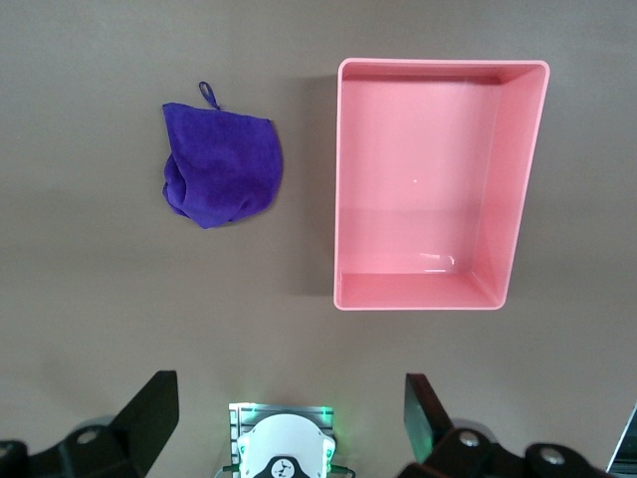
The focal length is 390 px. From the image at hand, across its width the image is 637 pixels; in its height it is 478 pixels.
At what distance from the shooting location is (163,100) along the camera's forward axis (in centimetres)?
53.6

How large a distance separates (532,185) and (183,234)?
54.2 centimetres

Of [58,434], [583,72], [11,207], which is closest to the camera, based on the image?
[583,72]

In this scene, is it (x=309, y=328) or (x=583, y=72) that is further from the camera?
(x=309, y=328)

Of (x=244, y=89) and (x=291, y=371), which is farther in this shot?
(x=291, y=371)

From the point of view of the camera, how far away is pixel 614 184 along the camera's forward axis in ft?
1.898

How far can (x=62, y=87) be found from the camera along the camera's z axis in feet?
1.730

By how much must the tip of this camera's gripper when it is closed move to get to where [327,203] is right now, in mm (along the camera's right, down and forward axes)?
(21, -116, 423)

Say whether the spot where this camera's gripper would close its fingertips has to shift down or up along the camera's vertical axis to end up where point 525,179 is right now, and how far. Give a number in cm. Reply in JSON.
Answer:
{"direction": "up", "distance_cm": 13.6}

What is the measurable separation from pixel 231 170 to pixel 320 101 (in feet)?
0.525

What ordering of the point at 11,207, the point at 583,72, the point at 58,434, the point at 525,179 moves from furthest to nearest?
the point at 58,434 > the point at 11,207 > the point at 583,72 > the point at 525,179

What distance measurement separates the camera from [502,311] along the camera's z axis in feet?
2.140

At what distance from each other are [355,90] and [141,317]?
0.505 meters

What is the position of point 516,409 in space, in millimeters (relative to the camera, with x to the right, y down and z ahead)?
(371, 322, 726)

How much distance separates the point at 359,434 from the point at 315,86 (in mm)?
636

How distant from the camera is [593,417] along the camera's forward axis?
2.404 feet

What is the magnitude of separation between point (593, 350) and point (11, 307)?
101.2 cm

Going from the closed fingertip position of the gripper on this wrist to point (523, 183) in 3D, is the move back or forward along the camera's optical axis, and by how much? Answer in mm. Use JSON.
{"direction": "forward", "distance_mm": 323}

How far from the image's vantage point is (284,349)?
0.677m

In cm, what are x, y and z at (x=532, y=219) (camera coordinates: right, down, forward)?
(33.0, -3.3, 59.7)

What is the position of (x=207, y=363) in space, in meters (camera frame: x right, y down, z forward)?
(-0.203, 0.221, 0.688)

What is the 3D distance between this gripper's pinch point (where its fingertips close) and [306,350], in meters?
0.531

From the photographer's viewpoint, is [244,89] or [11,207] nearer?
[244,89]

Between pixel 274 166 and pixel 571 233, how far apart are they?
47.7cm

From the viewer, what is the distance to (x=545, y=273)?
62.8 cm

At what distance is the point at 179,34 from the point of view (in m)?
0.507

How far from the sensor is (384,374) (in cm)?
69.8
